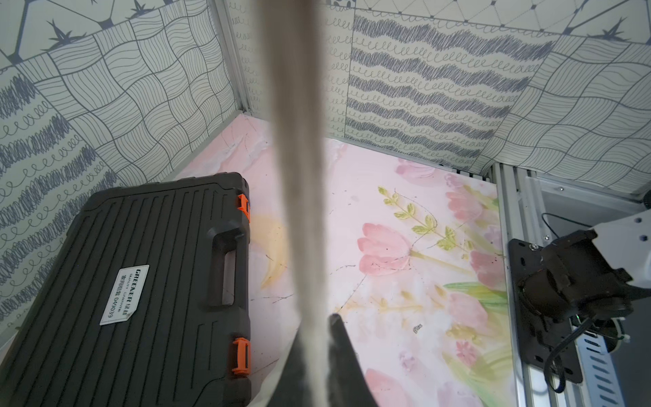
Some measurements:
Sideways and up-down adjustment to point the claw at the black ribbed tool case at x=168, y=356? Reply in plain English.

17.9cm to the left and 18.7cm down in the gripper frame.

What's the remaining forward stroke to the black ribbed tool case? Reply in plain English.

9.8cm from the fingertips.

